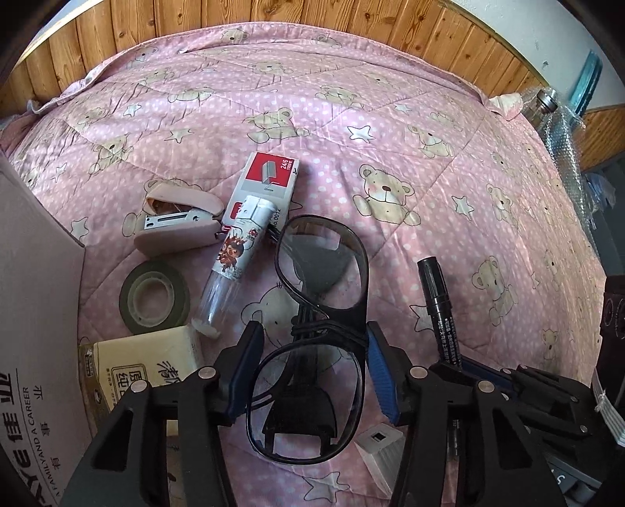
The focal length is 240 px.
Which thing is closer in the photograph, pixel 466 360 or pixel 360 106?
pixel 466 360

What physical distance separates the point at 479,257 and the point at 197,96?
13.69 inches

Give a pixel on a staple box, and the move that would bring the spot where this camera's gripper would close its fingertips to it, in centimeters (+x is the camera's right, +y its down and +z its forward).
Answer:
(270, 175), offset (-2.9, -9.6, 2.4)

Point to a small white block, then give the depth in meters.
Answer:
[381, 436], 0.099 meters

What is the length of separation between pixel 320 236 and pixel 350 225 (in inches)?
1.55

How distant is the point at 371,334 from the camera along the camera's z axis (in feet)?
0.344

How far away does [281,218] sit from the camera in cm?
14.3

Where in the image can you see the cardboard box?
(39,312)

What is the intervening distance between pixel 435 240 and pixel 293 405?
0.159m

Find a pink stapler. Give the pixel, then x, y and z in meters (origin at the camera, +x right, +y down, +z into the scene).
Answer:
[175,222], at (-0.082, -0.025, 0.126)

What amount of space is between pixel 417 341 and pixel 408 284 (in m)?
0.040

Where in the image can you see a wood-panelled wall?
(273, 15)

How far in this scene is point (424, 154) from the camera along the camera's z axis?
0.732 ft

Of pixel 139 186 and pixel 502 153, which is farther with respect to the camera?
pixel 502 153

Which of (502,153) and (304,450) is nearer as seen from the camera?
(304,450)

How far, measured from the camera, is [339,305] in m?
0.121

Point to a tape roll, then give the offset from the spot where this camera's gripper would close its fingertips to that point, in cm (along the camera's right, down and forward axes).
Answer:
(154,298), offset (-9.5, -1.4, -0.9)

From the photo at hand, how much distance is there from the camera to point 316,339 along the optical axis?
10.8cm

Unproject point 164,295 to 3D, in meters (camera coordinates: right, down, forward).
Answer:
(-0.088, 0.019, 0.123)

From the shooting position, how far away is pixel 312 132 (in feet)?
0.668

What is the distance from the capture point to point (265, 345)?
12.6cm

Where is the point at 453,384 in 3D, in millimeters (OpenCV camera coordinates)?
(53, 45, 70)

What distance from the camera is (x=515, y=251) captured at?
0.195 meters
